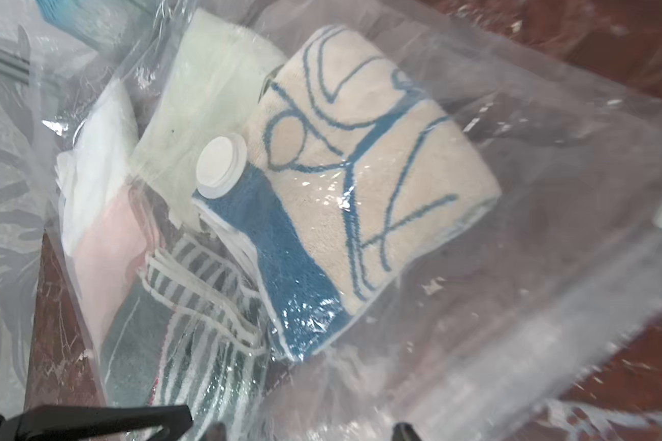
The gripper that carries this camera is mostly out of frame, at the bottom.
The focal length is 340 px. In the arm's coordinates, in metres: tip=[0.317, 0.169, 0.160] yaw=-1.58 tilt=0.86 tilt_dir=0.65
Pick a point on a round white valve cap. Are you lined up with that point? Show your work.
Round white valve cap: pixel (221, 167)
Where the gripper would land, going straight down: (450, 363)
Offset right in the picture ~ -0.153 m
Offset up in the picture ~ 0.137 m
Picture right, in the arm's axes = (cos(yaw), sin(yaw)) = (cos(-1.58), sin(-1.58)) = (-0.009, -1.000)
Picture up, in the arm's axes = (-sin(yaw), cos(yaw)) = (1.000, -0.009)
Move = offset right * picture right + offset up * picture up = -0.153 * (-0.009, -1.000) + 0.137 * (1.000, -0.009) = (0.138, 0.152) m
Target = tip + move = (0.317, 0.169) + (0.138, 0.152) = (0.455, 0.321) m
Length of the move = sqrt(0.138**2 + 0.152**2) = 0.205 m
Lined up (within 0.02 m)? 0.205 >= 0.02, so no
